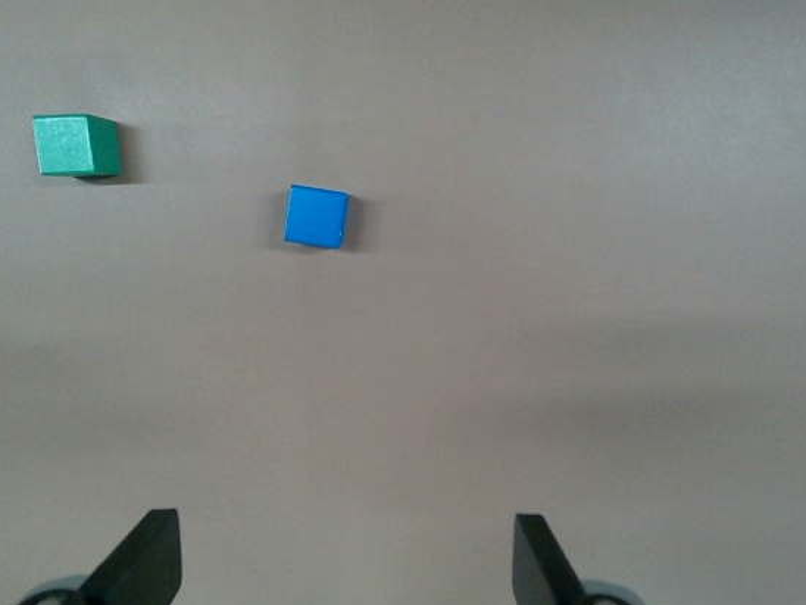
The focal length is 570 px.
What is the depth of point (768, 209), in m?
0.541
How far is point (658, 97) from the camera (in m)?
0.523
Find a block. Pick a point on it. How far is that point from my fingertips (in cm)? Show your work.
Where the fingertips would meet: at (353, 527), depth ≈ 16.4 cm
Block: at (78, 144), depth ≈ 48.9 cm
Forward = object depth - fingertip depth = 48.9 - 16.4 = 32.5 cm
Right of the fingertips ≈ -25.9 cm
Down from the fingertips ≈ -21.2 cm
Straight-line distance = sqrt(forward^2 + right^2 + down^2) = sqrt(32.5^2 + (-25.9)^2 + (-21.2)^2) = 46.7 cm
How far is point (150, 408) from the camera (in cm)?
58.5
